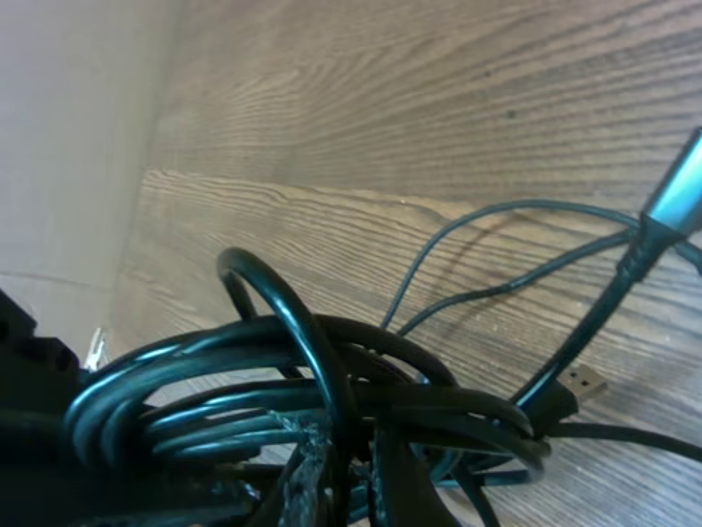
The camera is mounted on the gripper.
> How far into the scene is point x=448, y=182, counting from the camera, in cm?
30.8
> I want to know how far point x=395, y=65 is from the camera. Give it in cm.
37.1
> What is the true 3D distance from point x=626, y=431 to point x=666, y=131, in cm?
13.7
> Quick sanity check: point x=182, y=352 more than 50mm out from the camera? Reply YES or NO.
YES
